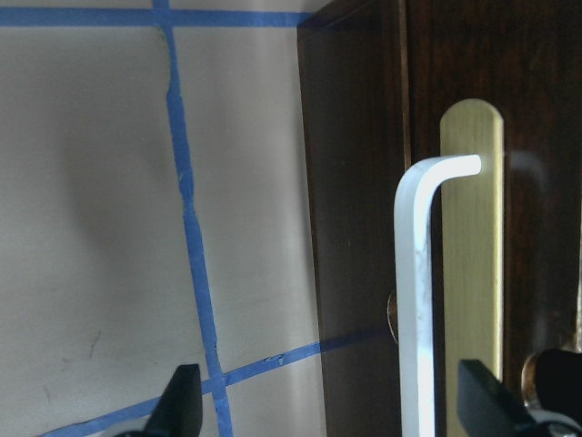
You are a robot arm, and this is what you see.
(1) From where this photo was taken, how far away is the pale bent handle located at <420, 301>, in centimetres? Leave out the unit.
Solution: 15.9
(2) From where this photo was taken, how far away is the spot at pixel <355, 405>, in centimetres? Leave out the unit.
Solution: 28.8
(3) From where this photo was taken, how far away is the spot at pixel <15, 196>, in centimetres? Leave out the unit.
Solution: 23.3
(4) From where this photo was taken, how far away is the spot at pixel <29, 185>, in centimetres? Leave out the unit.
Solution: 23.5
(5) From where this photo was taken, how far away is the spot at pixel <6, 46>, in centimetres? Leave out the unit.
Solution: 22.3
(6) From where this photo was taken, how far away is the spot at pixel <501, 281>, in centimetres? Leave out the unit.
Solution: 16.1
(7) Depth to the spot at pixel <304, 206>, please. Measure in centimetres. Leave out the unit.
Solution: 30.8
